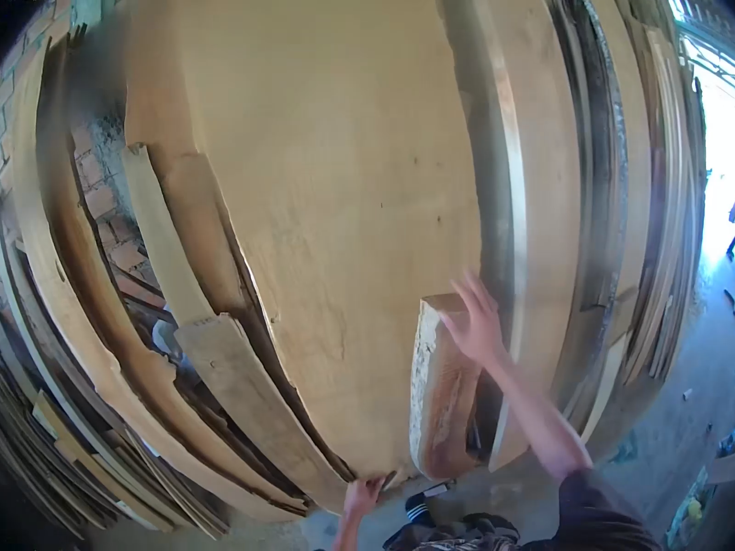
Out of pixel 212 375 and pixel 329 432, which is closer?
pixel 212 375

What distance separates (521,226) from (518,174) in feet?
0.381

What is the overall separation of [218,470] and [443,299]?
100.0 centimetres

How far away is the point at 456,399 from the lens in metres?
0.730

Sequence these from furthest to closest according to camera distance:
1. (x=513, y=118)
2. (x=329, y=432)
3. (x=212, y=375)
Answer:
(x=329, y=432), (x=212, y=375), (x=513, y=118)

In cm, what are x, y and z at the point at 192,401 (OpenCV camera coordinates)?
(-53.8, 37.7, 68.1)

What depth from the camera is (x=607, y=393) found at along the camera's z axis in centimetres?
88.4

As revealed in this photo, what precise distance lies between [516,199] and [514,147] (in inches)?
4.54

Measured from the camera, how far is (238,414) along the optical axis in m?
0.641

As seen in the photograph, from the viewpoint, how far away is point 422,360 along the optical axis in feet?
2.056

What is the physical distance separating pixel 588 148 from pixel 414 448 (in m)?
1.125

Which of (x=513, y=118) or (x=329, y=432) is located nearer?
(x=513, y=118)

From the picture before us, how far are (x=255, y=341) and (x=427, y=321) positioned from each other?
1.370ft

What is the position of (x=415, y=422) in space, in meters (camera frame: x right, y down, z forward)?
(0.140, 0.441, 0.764)

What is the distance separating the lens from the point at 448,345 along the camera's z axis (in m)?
0.605

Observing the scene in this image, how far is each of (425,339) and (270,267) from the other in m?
0.362

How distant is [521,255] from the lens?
0.581m

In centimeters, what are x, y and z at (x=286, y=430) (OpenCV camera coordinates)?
(-24.3, 45.1, 71.5)

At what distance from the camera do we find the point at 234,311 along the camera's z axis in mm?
614

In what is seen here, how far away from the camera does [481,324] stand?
0.446m

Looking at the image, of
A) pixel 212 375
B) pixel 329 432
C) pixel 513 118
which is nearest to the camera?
pixel 513 118

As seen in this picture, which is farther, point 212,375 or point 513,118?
point 212,375

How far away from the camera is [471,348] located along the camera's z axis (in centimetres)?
46.0
